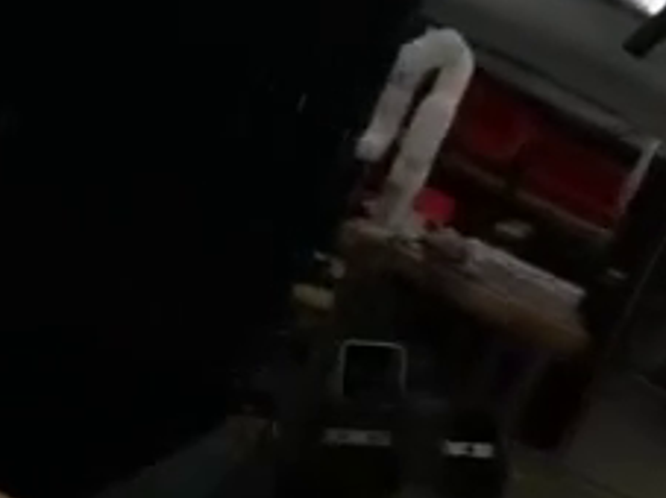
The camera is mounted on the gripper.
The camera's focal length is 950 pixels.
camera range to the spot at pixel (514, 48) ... 178.9 inches
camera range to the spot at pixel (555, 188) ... 163.9 inches
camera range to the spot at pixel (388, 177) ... 107.3 inches
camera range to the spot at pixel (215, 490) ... 3.4 inches
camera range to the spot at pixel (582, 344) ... 105.9 inches
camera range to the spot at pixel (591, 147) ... 168.9 inches
